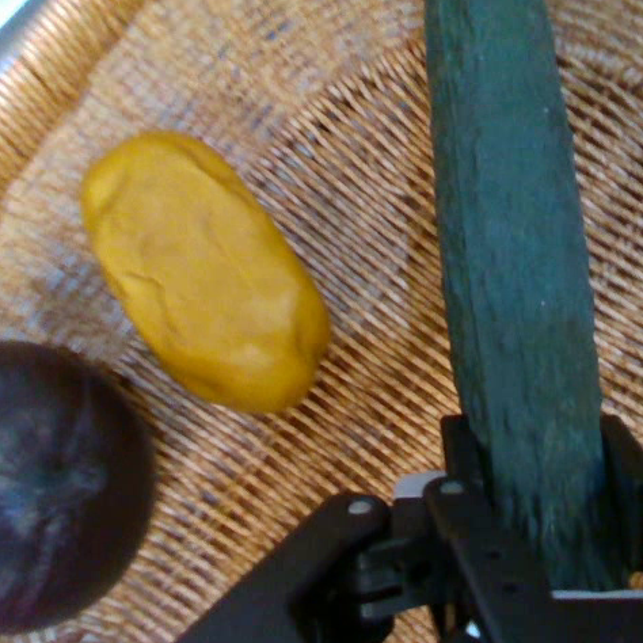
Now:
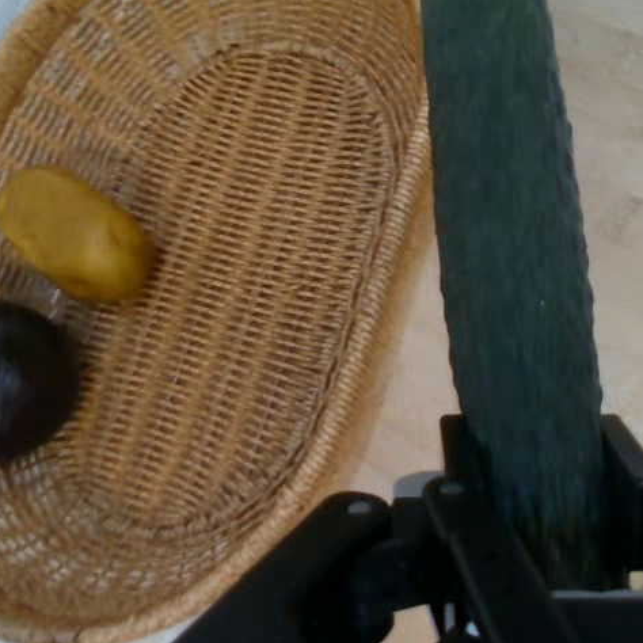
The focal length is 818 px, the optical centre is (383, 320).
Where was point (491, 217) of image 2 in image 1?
moved
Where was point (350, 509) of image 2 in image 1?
on the gripper
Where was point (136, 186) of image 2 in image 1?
[300, 196]
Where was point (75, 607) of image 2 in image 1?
out of view
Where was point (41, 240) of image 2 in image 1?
[168, 298]
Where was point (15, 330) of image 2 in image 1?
[82, 448]
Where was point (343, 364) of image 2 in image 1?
out of view
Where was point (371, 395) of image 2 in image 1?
out of view
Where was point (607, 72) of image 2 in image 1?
out of view
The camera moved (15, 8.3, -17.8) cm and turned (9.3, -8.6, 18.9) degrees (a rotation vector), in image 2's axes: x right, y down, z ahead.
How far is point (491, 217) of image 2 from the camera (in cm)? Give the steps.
Match in image 1: it moved, so can't triangulate
Depth by eye ≈ 15.9 cm
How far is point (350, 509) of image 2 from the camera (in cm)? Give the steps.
Match in image 1: it moves with the camera, so can't triangulate
Depth by eye ≈ 13.5 cm
